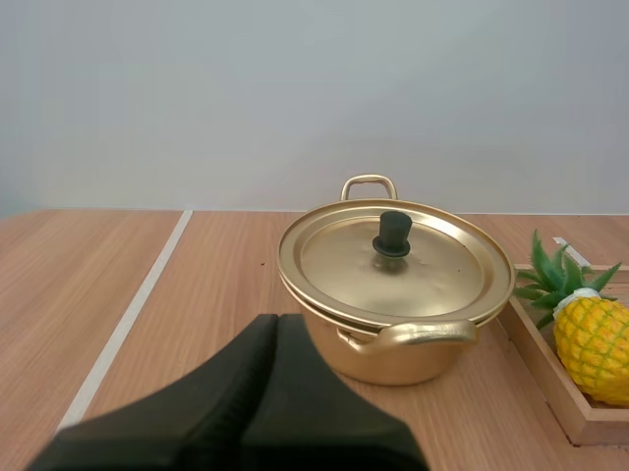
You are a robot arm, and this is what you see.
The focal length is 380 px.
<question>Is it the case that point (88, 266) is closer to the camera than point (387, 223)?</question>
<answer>No.</answer>
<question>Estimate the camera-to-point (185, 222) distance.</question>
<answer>Around 46.0 cm.</answer>
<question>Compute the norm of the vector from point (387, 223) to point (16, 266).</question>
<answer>Around 36.8 cm.</answer>
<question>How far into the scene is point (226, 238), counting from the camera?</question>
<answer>Around 43.1 cm.</answer>
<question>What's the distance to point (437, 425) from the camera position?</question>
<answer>Around 24.3 cm.</answer>
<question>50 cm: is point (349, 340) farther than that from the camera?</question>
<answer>No.</answer>
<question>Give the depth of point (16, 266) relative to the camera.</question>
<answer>Around 37.6 cm.</answer>
